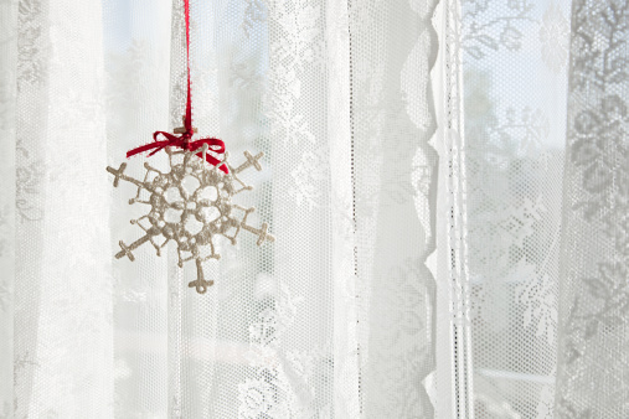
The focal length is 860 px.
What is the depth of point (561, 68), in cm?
48.5
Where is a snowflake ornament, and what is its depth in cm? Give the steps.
Pixel: (191, 207)
Endpoints: (129, 203), (253, 207)
Size in pixels = √((253 - 129)² + (207 - 203)²) = 124 px
Real size ≈ 7.2 cm
Distance = focal length × real size / size in pixels = 860 × 7.2 / 124 = 49.9 cm
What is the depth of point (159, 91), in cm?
61.6
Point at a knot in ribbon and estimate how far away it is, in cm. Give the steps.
Pixel: (184, 145)
Endpoints: (127, 151), (223, 150)
Size in pixels = √((223 - 127)² + (151 - 150)²) = 96 px
Real size ≈ 5.6 cm
Distance = focal length × real size / size in pixels = 860 × 5.6 / 96 = 50.2 cm
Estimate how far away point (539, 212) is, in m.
0.484
